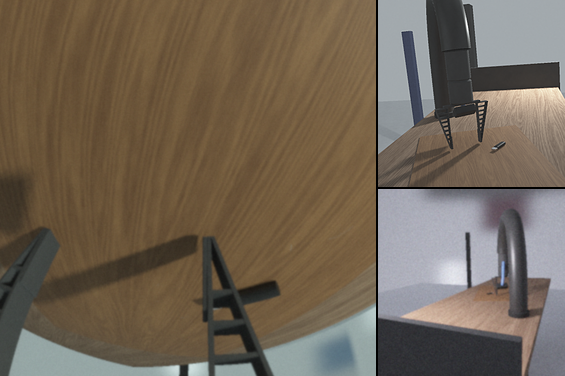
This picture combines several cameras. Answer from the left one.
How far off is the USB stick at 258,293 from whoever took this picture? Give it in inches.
4.8 inches
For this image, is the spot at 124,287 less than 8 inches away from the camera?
yes
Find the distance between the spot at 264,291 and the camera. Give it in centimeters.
12.0 centimeters
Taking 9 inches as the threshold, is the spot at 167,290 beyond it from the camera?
no
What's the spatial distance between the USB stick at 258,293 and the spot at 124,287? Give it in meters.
0.094 meters
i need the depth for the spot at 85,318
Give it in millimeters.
215 millimeters
